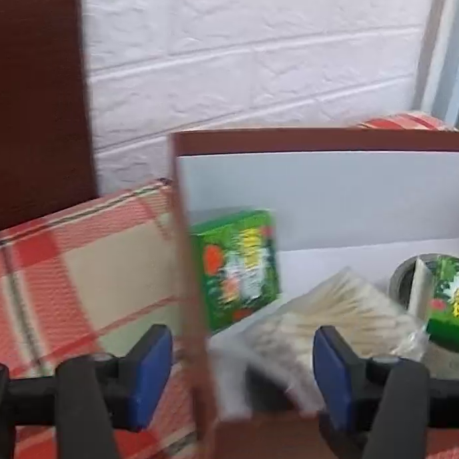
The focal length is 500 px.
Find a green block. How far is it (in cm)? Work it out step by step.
Position in the image: (234, 253)
Edge pixels: (227, 214), (249, 313)
Apparent span = √((249 - 227)² + (313 - 214)²) = 101 px
Real span ≈ 6.2 cm
Depth = focal length · real span / apparent span = 500 · 6.2 / 101 = 30.7 cm
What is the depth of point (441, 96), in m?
0.67
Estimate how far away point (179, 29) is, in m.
0.41
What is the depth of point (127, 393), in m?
0.10
